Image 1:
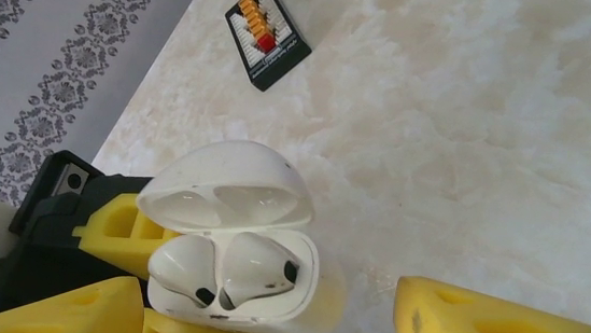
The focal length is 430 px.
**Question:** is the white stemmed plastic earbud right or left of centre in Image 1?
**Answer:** Left.

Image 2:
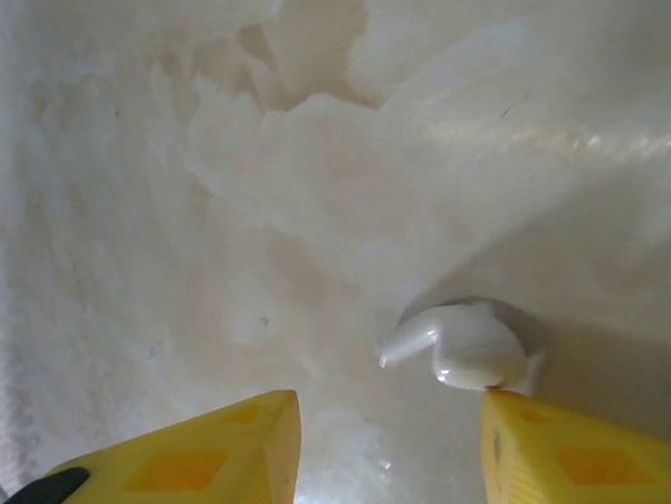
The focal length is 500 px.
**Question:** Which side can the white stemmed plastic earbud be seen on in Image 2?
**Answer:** Right.

